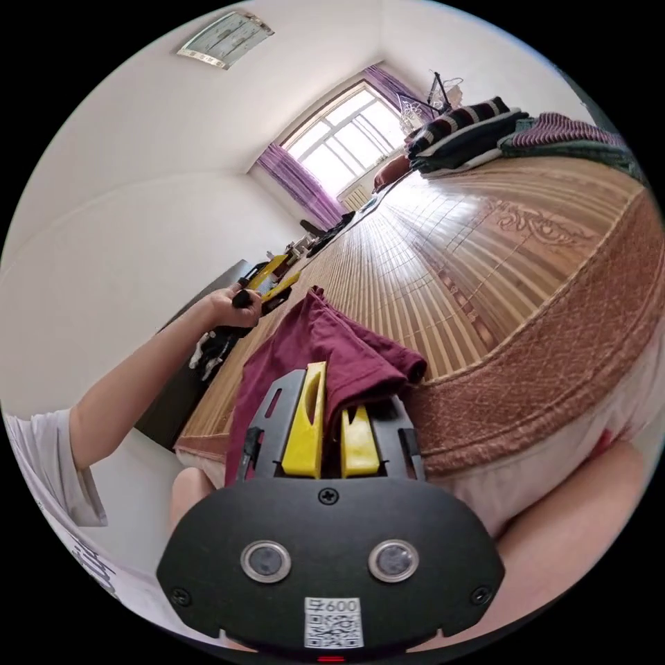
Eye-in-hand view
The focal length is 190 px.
[request] what is distance of the spot at pixel [486, 297] to the camera
Use inches. Reply in plain English.
[reply] By my estimate, the spot at pixel [486, 297] is 4.9 inches from the camera.
[request] Calculate the distance from the spot at pixel [178, 411] to the spot at pixel [455, 254]. Use inches. Reply in plain English.
[reply] The spot at pixel [178, 411] and the spot at pixel [455, 254] sit about 68.1 inches from each other.
[request] Is the spot at pixel [465, 413] farther from the camera than the spot at pixel [224, 278], or is it the other way around? Reply in plain English.
[reply] Between the spot at pixel [465, 413] and the spot at pixel [224, 278], the object deeper in the scene is the spot at pixel [224, 278].
